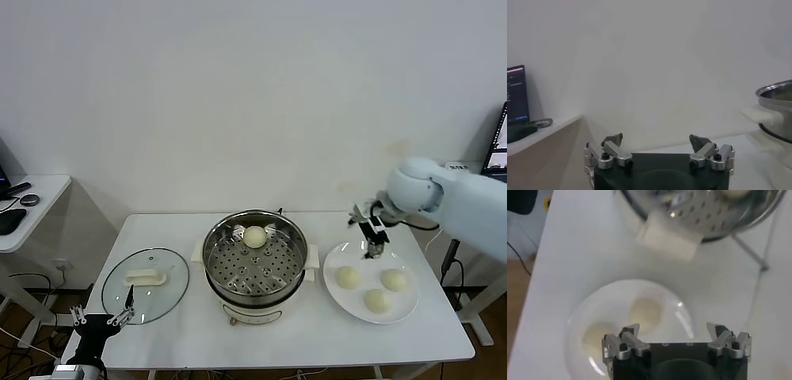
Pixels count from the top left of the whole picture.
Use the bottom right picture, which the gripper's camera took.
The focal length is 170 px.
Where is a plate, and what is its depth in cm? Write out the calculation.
Position in the image: (581, 319)
Edge pixels: (565, 349), (682, 301)
Size in pixels = sqrt((682 - 565)^2 + (349 - 301)^2) = 126 px
Physical size: about 29.9 cm
Distance from the camera = focal length * physical size / size in pixels = 170 * 29.9 / 126 = 40.3 cm
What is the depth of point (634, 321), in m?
0.419
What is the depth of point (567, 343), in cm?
38.3
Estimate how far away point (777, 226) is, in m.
0.526
